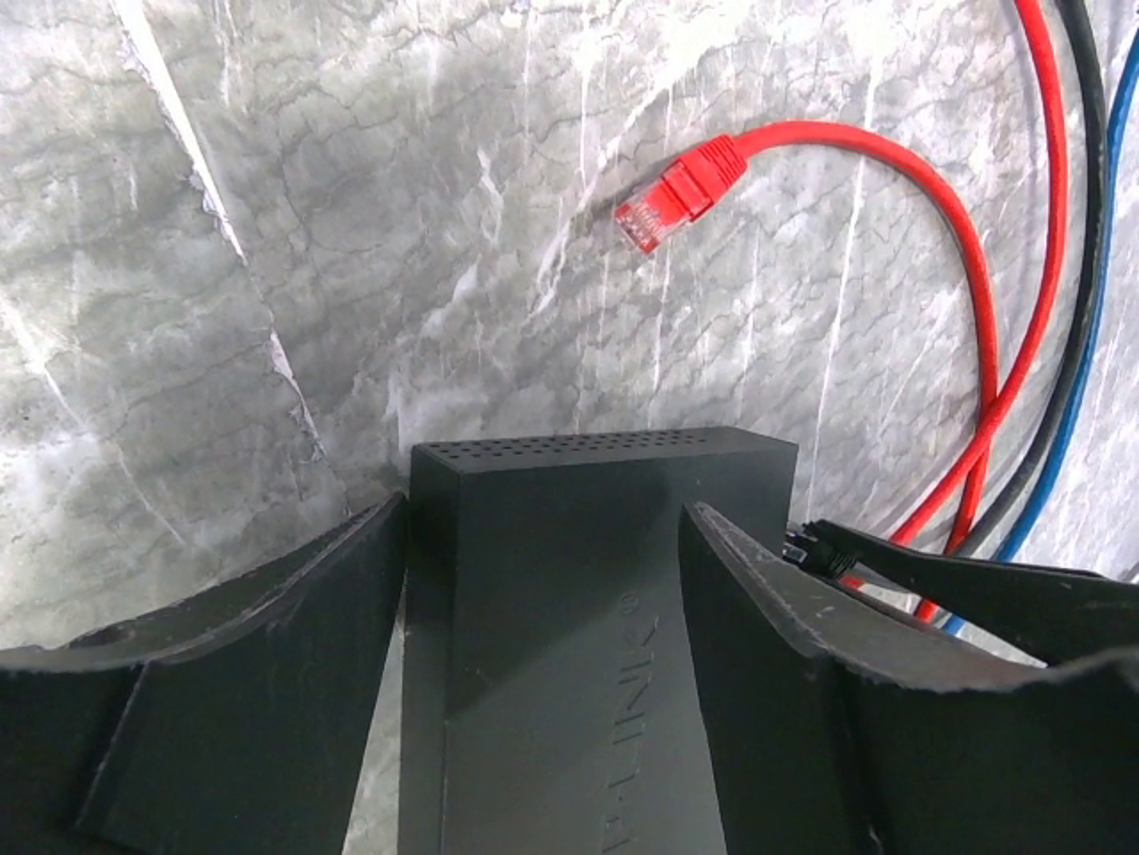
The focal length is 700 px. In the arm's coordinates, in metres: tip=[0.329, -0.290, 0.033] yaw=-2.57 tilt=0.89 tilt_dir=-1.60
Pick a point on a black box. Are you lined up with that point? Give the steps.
Black box: pixel (556, 731)
Spot straight below the gripper: (539, 514)
Offset right in the image ≈ 0.001 m
Offset up in the image ≈ -0.050 m
Image right, in the arm's axes = (cos(yaw), sin(yaw)) = (cos(-2.57), sin(-2.57)) = (-0.841, -0.541)
Image up, in the arm's axes = (-sin(yaw), cos(yaw)) = (0.541, -0.841)
Move = offset right * image right + offset up * image up = 0.001 * (-0.841, -0.541) + (-0.050) * (0.541, -0.841) = (-0.028, 0.042) m
Target = tip + move = (0.329, -0.290) + (-0.028, 0.042) = (0.301, -0.248) m
Length of the move = sqrt((-0.028)^2 + 0.042^2) = 0.050 m
Lined up (within 0.02 m)? 0.050 >= 0.02, so no
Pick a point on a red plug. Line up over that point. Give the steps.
Red plug: pixel (698, 179)
Spot straight below the gripper: (539, 514)
Offset right in the image ≈ 0.048 m
Offset up in the image ≈ 0.074 m
Image right, in the arm's axes = (cos(yaw), sin(yaw)) = (cos(-2.57), sin(-2.57)) = (-0.841, -0.541)
Image up, in the arm's axes = (-sin(yaw), cos(yaw)) = (0.541, -0.841)
Move = offset right * image right + offset up * image up = 0.048 * (-0.841, -0.541) + 0.074 * (0.541, -0.841) = (0.000, -0.088) m
Target = tip + move = (0.329, -0.290) + (0.000, -0.088) = (0.329, -0.378) m
Length of the move = sqrt(0.000^2 + (-0.088)^2) = 0.088 m
Lined up to begin with (within 0.02 m)? 0.088 >= 0.02, so no
